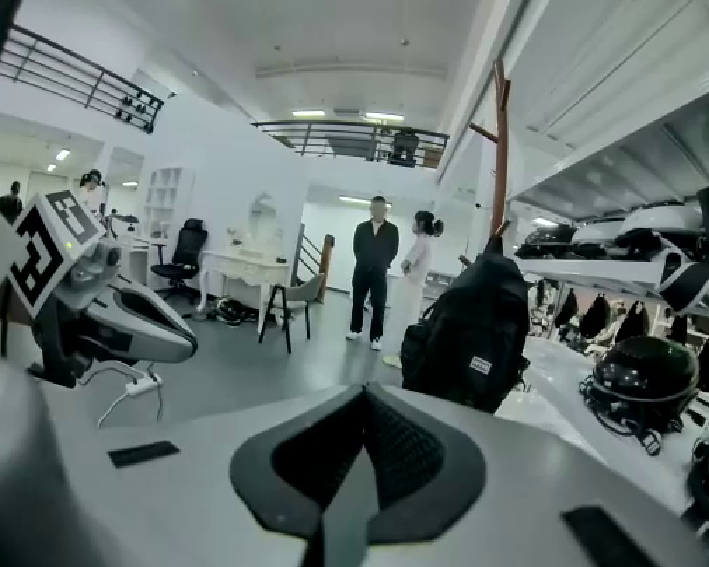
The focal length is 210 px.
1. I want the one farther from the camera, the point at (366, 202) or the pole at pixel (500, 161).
the point at (366, 202)
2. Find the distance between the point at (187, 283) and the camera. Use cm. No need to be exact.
about 264 cm
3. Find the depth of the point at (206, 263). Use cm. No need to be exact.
about 233 cm
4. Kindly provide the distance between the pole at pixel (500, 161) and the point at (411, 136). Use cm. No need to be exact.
about 402 cm
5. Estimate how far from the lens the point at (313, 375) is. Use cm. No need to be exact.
about 165 cm
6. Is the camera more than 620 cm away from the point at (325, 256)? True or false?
false
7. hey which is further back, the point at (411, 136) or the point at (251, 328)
the point at (411, 136)
